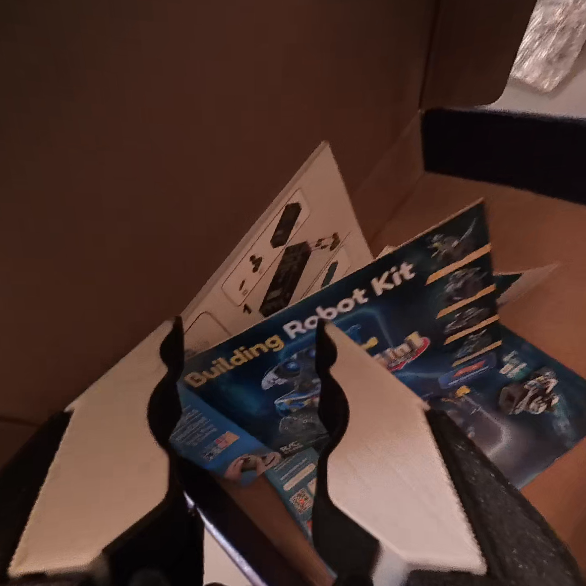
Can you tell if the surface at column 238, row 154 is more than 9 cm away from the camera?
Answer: Yes
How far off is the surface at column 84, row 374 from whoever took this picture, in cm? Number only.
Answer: 14.7
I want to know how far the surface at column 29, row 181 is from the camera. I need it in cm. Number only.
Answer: 10.3
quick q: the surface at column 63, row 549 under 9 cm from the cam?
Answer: Yes
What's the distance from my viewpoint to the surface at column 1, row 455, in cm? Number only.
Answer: 12.5
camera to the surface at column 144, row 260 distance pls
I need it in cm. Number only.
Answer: 15.0
